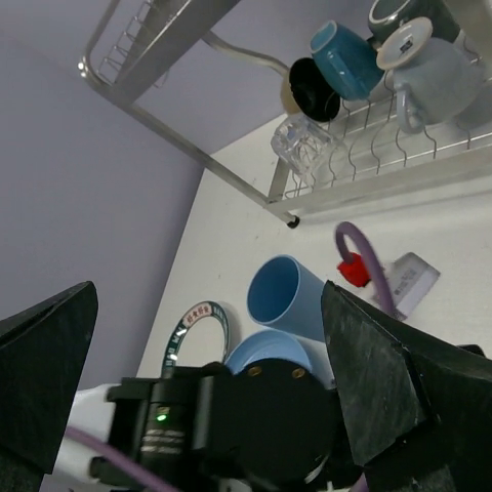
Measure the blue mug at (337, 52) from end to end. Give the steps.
True size: about 11.7 cm
Endpoints: (317, 32), (373, 87)
Size in the image = sqrt((373 - 317)^2 + (87 - 32)^2) = 78 px
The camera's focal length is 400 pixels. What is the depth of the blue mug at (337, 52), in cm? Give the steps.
Depth = focal length * true size / size in the image = 400 * 11.7 / 78 = 60.0 cm
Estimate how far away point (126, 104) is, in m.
0.519
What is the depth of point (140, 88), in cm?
48.1
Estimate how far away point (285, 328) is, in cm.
46.1
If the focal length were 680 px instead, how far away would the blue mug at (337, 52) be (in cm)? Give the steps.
Depth = focal length * true size / size in the image = 680 * 11.7 / 78 = 102.0 cm
